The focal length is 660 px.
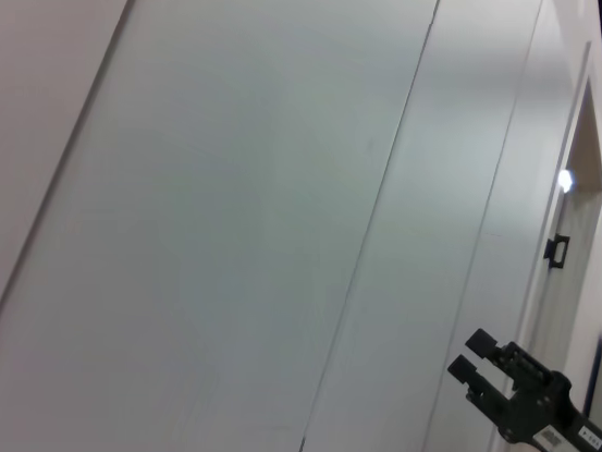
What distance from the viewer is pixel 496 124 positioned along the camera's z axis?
103.6cm

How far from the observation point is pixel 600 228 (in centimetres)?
176.8

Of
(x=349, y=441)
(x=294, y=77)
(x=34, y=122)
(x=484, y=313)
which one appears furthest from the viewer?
(x=484, y=313)

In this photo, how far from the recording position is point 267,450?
629 mm

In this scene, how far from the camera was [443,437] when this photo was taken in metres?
1.118

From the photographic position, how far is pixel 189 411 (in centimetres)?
51.6

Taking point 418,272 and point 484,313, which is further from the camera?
point 484,313

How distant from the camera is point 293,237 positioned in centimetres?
59.3

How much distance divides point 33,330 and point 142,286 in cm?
8.2

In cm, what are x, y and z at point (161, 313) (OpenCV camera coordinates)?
(-9.8, 6.1, 46.6)

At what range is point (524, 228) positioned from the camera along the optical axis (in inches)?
50.82

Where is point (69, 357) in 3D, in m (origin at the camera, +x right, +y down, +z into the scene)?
(-0.141, 0.080, 0.405)

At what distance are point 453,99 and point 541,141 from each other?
0.478 m

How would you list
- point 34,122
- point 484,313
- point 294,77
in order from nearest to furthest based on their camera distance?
point 34,122 < point 294,77 < point 484,313

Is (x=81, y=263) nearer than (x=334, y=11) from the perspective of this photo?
Yes

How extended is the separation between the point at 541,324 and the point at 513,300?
40.6 centimetres

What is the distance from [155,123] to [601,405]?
2031 millimetres

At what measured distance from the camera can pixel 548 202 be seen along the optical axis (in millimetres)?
1398

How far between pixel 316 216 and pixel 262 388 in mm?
164

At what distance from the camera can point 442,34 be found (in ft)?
2.585

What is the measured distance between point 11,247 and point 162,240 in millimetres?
113

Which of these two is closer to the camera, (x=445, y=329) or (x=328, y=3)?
(x=328, y=3)

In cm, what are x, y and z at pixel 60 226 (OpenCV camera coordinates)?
(-13.8, 0.0, 38.1)
